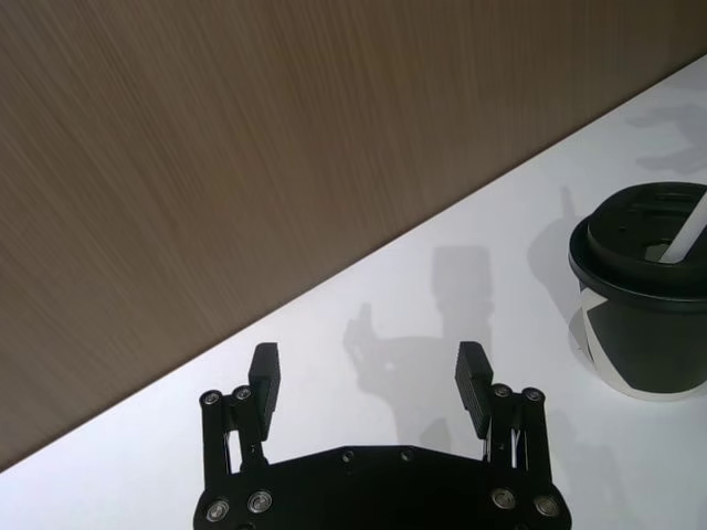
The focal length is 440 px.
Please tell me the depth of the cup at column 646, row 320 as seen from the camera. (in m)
0.209
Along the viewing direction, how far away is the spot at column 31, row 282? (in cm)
31.9
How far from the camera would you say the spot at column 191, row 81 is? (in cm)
31.5
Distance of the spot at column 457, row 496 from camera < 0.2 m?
yes
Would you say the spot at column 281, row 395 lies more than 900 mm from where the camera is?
no
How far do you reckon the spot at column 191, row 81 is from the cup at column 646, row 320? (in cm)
32.5
